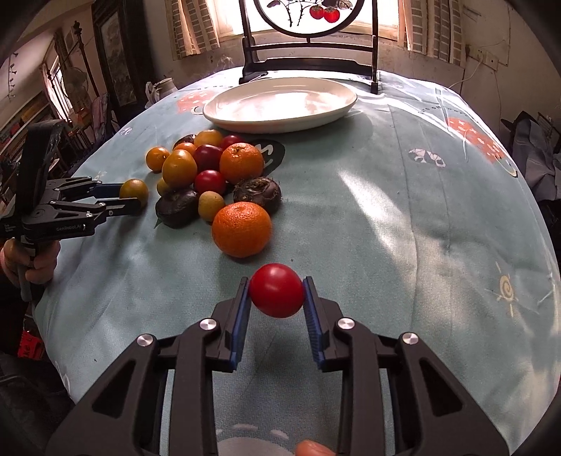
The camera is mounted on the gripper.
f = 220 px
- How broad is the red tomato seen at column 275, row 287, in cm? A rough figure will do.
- I'd put it at 3 cm.
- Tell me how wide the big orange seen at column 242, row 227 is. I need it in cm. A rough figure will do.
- That'd be about 4 cm.
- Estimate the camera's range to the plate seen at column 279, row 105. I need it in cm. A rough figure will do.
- Looks like 33 cm.
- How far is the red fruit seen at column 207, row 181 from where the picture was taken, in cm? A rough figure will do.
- Somewhere near 20 cm.
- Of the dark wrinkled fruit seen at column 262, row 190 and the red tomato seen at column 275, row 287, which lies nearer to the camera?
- That would be the red tomato.
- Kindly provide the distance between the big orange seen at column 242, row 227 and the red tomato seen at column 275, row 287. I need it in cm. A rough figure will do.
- approx 6 cm
